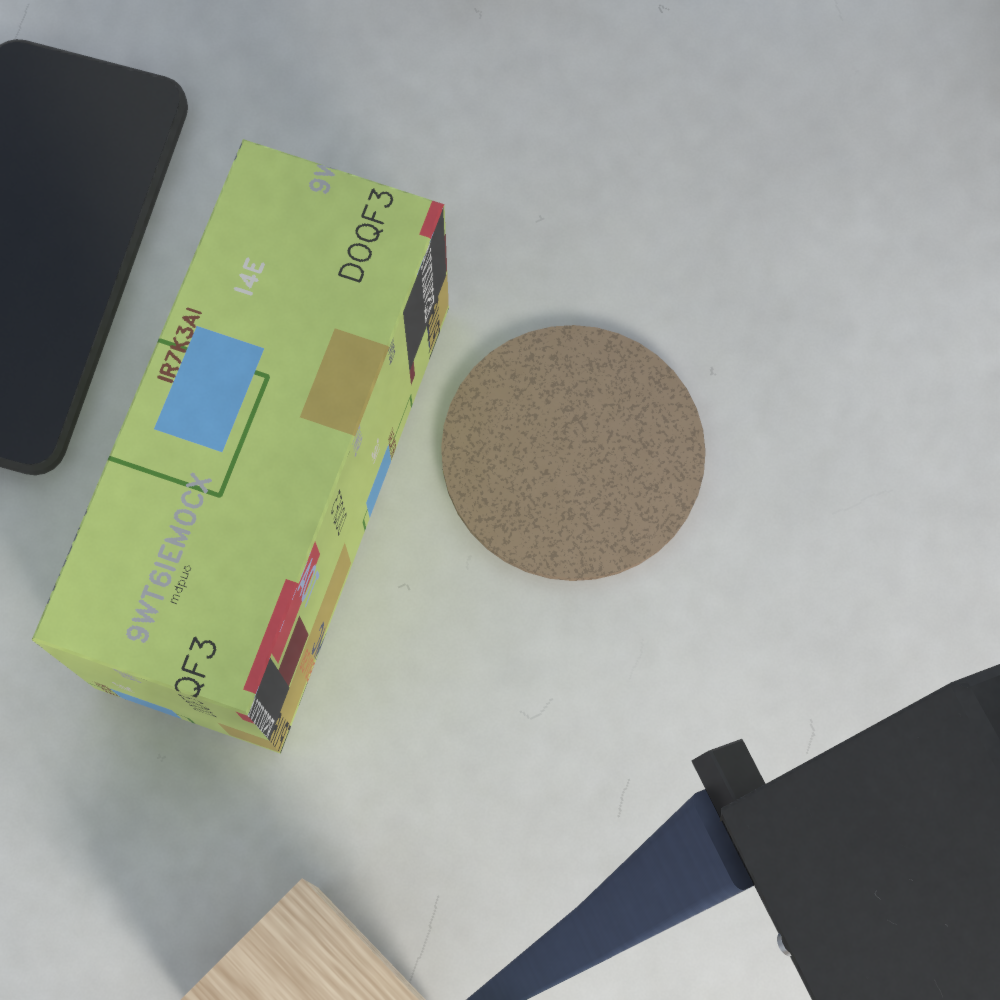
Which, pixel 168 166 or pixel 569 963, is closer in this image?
pixel 569 963

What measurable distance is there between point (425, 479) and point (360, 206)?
10.8cm

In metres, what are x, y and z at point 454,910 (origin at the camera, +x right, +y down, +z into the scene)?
(-0.015, 0.131, 0.566)

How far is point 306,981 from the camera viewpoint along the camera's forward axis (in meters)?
0.508

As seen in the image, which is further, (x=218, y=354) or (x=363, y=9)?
(x=363, y=9)

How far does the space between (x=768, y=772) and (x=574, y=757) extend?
6.4cm

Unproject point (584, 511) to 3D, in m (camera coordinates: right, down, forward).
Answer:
(0.029, 0.004, 0.597)

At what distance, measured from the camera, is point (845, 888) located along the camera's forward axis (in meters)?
0.336

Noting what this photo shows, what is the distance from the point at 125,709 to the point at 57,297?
0.145 meters

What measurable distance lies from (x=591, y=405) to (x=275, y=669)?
157 millimetres

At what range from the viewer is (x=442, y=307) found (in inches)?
23.74

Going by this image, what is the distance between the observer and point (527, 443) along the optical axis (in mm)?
603

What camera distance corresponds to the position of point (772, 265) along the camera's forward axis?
0.626 metres

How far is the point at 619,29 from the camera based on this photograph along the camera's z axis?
2.131ft

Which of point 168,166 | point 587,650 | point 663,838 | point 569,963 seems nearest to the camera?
point 663,838

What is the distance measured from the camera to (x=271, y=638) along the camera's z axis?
0.500 metres

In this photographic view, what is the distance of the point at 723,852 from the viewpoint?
36.1cm
